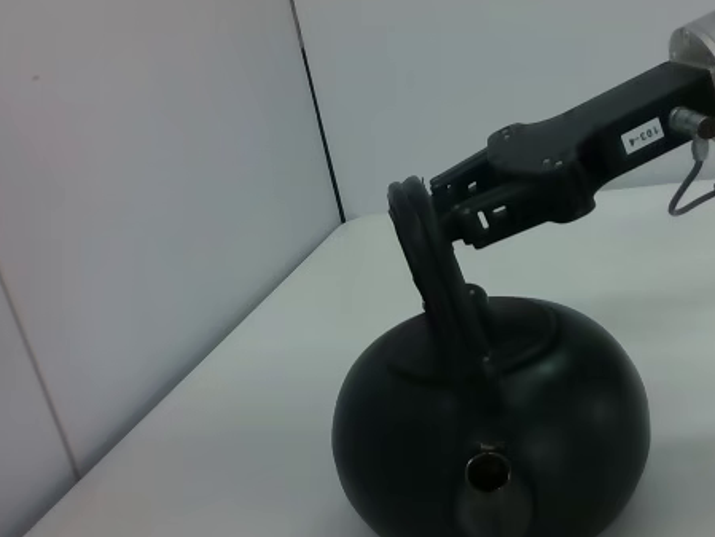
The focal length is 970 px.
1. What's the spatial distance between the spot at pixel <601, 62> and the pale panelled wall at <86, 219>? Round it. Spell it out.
forty-three centimetres
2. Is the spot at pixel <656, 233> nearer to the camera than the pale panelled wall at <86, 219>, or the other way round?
the pale panelled wall at <86, 219>
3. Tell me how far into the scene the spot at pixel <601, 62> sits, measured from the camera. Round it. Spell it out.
seventy-eight centimetres
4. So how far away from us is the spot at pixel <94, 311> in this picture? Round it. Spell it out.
fifty-nine centimetres
